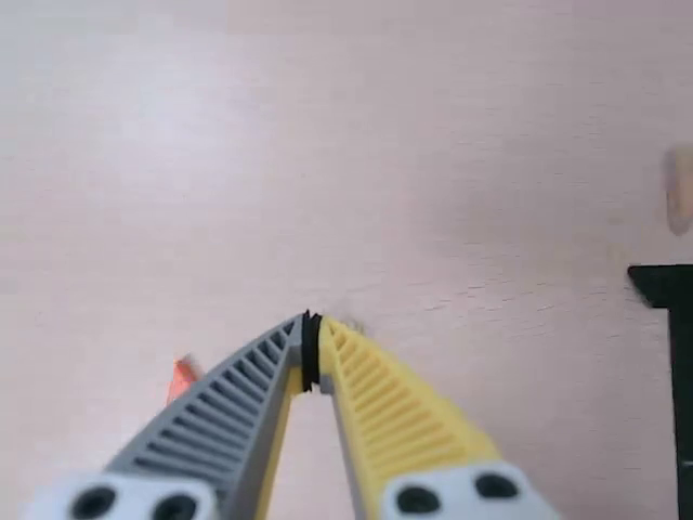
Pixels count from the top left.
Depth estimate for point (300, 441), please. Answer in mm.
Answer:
around 213 mm
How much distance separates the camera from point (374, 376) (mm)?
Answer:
around 105 mm
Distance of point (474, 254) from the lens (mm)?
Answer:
around 210 mm
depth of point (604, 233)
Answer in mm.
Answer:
around 207 mm
